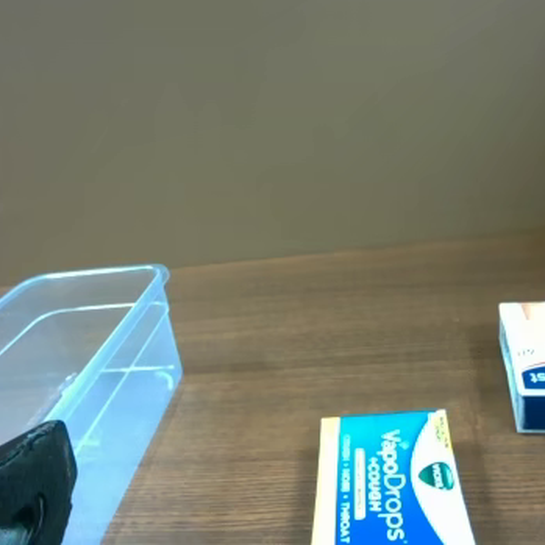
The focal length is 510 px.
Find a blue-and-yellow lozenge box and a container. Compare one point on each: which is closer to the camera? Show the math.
Blue-and-yellow lozenge box: at (388, 475), depth ~ 27.9 cm
Container: at (64, 355), depth ~ 44.1 cm
Comparison: 27.9 < 44.1
Closer to the camera: blue-and-yellow lozenge box
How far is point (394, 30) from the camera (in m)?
0.518
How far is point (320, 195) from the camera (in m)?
0.604
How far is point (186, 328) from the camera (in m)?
0.515
